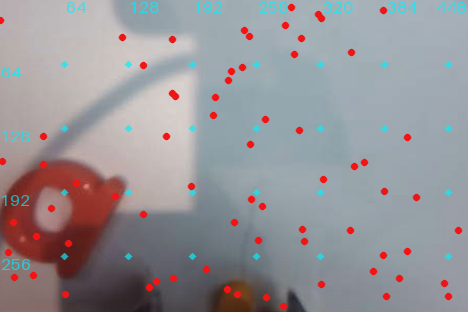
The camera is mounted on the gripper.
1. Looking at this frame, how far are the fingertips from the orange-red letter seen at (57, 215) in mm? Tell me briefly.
roughly 42 millimeters
